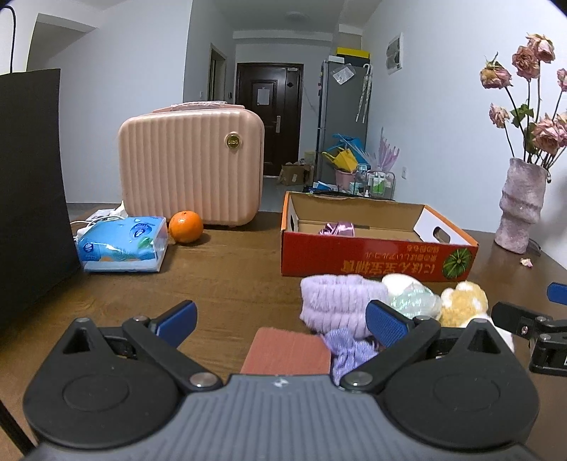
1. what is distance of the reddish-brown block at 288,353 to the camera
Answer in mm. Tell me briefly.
211 mm from the camera.
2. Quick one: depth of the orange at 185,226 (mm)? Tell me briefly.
The orange at 185,226 sits about 443 mm away.
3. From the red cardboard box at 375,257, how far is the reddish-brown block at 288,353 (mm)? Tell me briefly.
The distance is about 210 mm.
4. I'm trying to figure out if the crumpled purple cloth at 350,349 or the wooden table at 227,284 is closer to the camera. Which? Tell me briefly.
Looks like the crumpled purple cloth.
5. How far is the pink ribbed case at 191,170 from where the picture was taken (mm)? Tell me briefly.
That's 476 mm.
